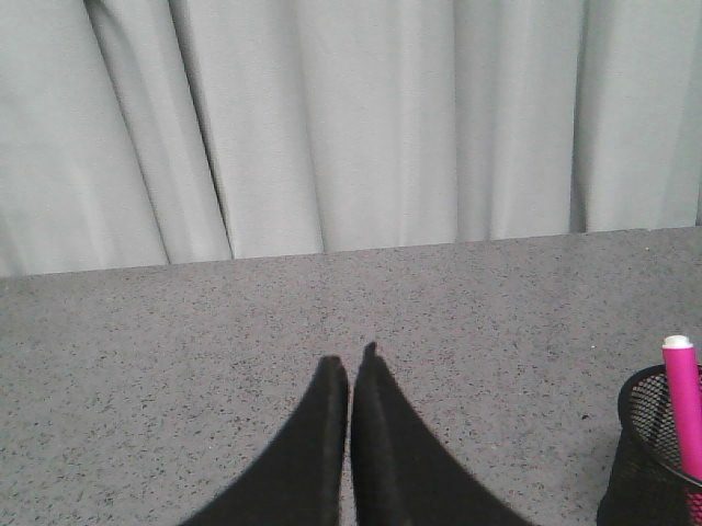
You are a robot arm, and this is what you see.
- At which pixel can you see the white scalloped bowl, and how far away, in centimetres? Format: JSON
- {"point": null, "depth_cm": null}
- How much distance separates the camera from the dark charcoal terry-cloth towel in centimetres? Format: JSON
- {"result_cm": null}
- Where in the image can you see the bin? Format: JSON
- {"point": [652, 460]}
